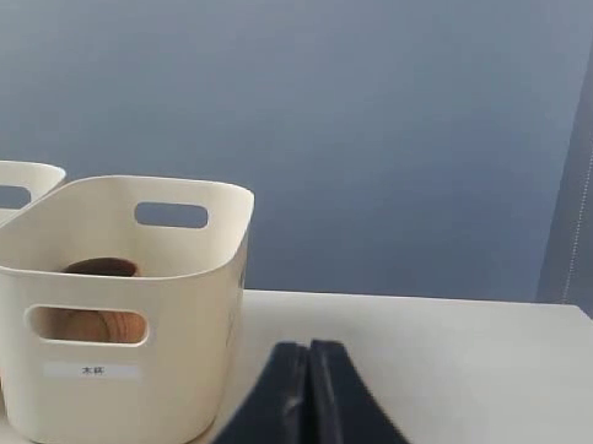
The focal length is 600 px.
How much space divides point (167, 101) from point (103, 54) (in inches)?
4.38

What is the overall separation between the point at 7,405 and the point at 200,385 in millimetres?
140

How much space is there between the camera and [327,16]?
35.25 inches

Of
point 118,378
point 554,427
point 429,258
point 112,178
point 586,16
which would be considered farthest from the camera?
point 429,258

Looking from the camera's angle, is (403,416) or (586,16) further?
(586,16)

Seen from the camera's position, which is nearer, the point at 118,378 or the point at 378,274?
the point at 118,378

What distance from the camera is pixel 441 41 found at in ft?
2.977

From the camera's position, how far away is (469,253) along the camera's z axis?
1.020m

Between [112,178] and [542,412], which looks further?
[112,178]

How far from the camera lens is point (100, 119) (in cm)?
94.4

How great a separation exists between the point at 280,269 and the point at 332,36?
1.268 ft

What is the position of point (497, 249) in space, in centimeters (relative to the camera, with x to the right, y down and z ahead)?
(34.1, 4.7, 101.8)

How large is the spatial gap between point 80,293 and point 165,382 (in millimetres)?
86

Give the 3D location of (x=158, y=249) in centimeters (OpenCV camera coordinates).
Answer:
(-14.3, 2.9, 63.3)

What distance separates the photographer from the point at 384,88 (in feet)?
3.048

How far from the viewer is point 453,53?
0.913m

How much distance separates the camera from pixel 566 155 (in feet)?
3.131

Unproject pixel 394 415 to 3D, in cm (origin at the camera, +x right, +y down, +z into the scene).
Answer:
(8.1, 15.9, 49.8)

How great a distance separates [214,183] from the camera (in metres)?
0.615

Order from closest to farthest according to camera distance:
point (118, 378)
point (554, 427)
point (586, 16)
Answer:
point (118, 378) < point (554, 427) < point (586, 16)

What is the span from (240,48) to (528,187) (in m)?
0.510

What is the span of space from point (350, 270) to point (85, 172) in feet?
1.506

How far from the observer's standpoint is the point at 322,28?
0.901 m
